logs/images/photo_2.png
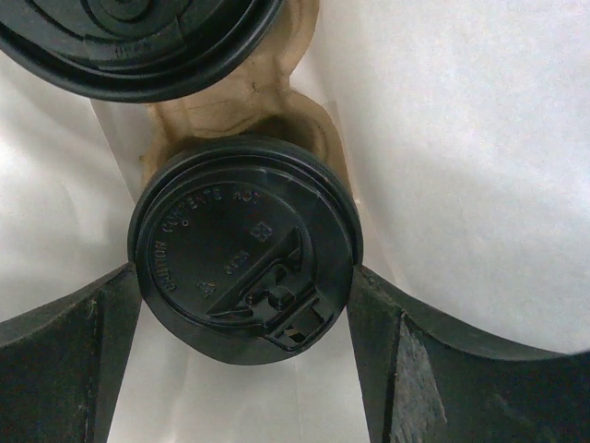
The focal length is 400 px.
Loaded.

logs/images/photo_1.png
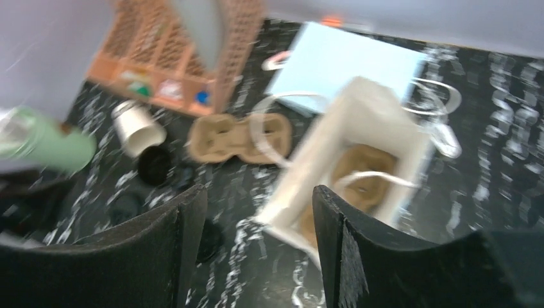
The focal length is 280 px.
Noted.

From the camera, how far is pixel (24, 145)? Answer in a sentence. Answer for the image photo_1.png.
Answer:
The distance from the camera to pixel (24, 145) is 55.1 cm.
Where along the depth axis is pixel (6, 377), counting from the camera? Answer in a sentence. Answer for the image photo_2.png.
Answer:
The distance between the lens and pixel (6, 377) is 6.5 cm.
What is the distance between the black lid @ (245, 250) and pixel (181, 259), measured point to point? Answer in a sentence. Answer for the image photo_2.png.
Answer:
Between the black lid @ (245, 250) and pixel (181, 259), the distance is 2.3 cm.
